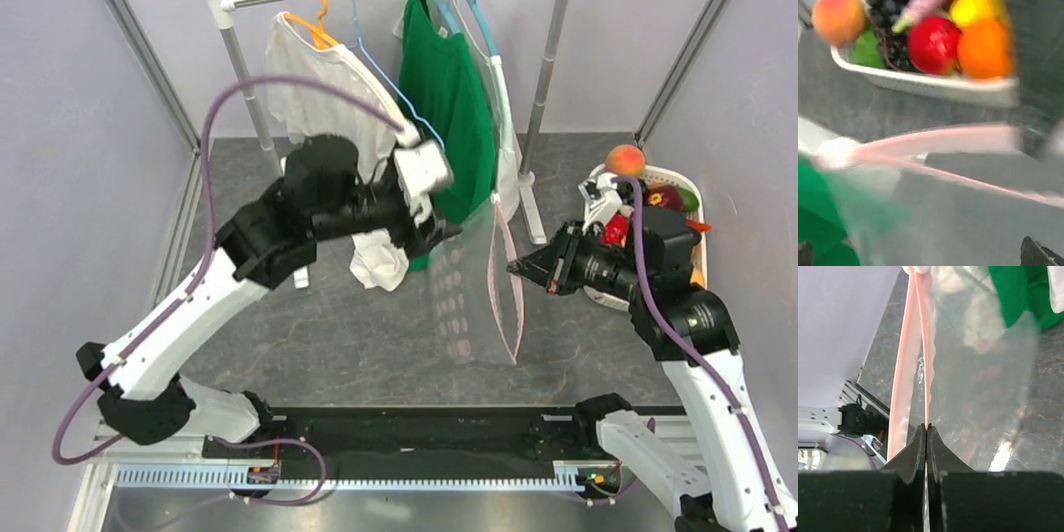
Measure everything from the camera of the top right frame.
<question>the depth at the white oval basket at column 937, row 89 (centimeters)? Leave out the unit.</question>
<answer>62</answer>
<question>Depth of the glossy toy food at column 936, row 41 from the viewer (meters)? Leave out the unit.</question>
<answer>0.56</answer>
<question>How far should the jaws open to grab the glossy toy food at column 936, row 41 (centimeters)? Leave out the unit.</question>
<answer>7</answer>
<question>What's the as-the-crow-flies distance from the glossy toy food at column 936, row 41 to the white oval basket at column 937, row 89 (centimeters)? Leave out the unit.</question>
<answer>8</answer>
